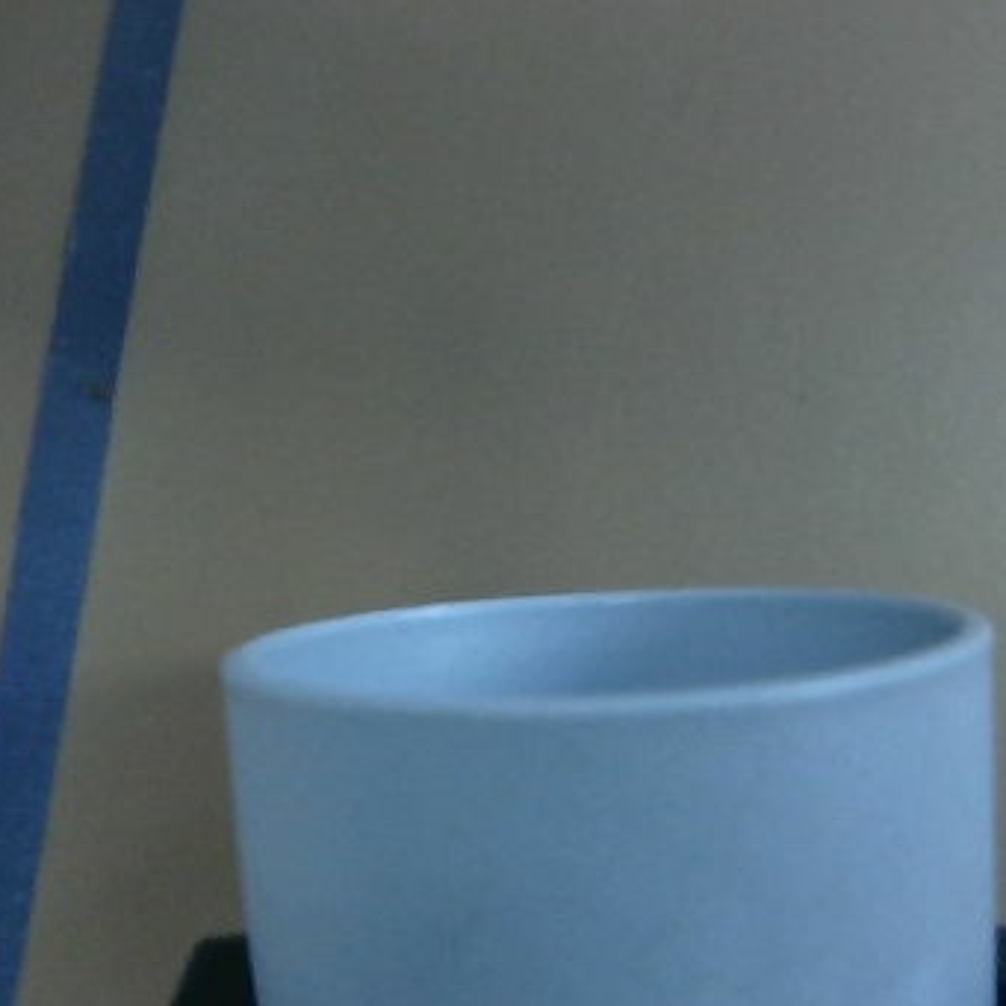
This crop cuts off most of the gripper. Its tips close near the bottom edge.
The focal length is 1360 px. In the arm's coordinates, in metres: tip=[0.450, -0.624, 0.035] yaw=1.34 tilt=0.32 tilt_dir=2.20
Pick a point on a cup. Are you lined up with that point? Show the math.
Cup: at (621, 874)
Spot straight below the gripper: (611, 993)
Offset right in the picture ~ -0.011 m
Offset up in the picture ~ 0.019 m
Picture right, in the arm's axes = (cos(yaw), sin(yaw)) = (cos(1.34), sin(1.34)) = (0.229, 0.973)
Picture up, in the arm's axes = (-sin(yaw), cos(yaw)) = (-0.973, 0.229)
Move = offset right * picture right + offset up * picture up = -0.011 * (0.229, 0.973) + 0.019 * (-0.973, 0.229) = (-0.021, -0.006) m
Goal = tip + move = (0.450, -0.624) + (-0.021, -0.006) = (0.429, -0.630) m
Distance to move = sqrt((-0.021)**2 + (-0.006)**2) = 0.022 m
Lined up (within 0.02 m)? 0.022 >= 0.02, so no
